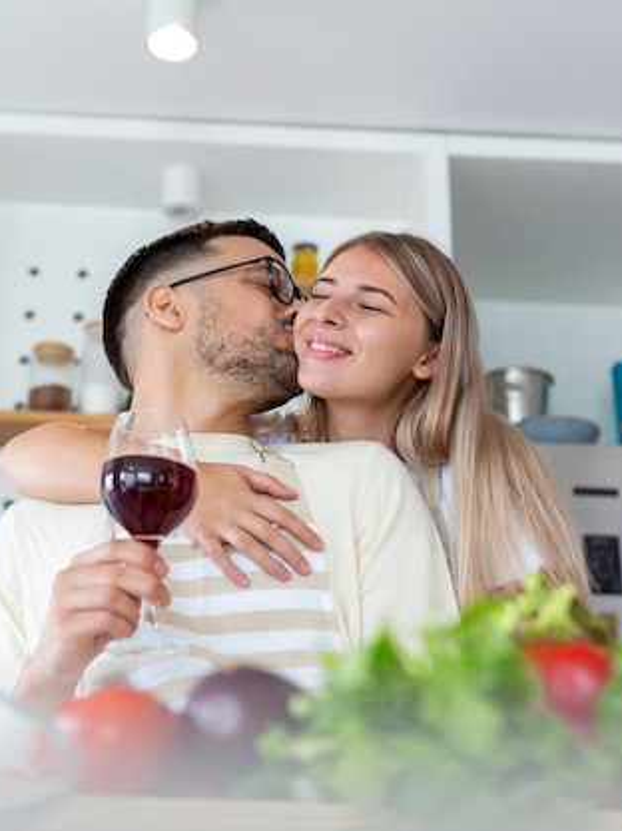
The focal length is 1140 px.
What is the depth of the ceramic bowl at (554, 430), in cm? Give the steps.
Edges: (518, 429), (600, 429)
Actual size ≈ 22.4 cm
Size in pixels = 600 − 518 = 82 px
Distance from the camera = focal length × actual size ÷ size in pixels = 1140 × 22.4 ÷ 82 = 311.4 cm
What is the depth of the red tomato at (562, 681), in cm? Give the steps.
Edges: (580, 639), (580, 733)
Actual size ≈ 3.7 cm
Size in pixels = 733 − 639 = 94 px
Distance from the camera = focal length × actual size ÷ size in pixels = 1140 × 3.7 ÷ 94 = 44.9 cm
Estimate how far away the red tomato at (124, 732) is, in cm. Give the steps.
Edges: (56, 720), (177, 720)
Actual size ≈ 5.3 cm
Size in pixels = 177 − 56 = 121 px
Distance from the camera = focal length × actual size ÷ size in pixels = 1140 × 5.3 ÷ 121 = 49.9 cm
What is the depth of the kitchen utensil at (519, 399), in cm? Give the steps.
Edges: (486, 383), (554, 383)
Actual size ≈ 19.2 cm
Size in pixels = 554 − 486 = 68 px
Distance from the camera = focal length × actual size ÷ size in pixels = 1140 × 19.2 ÷ 68 = 321.9 cm
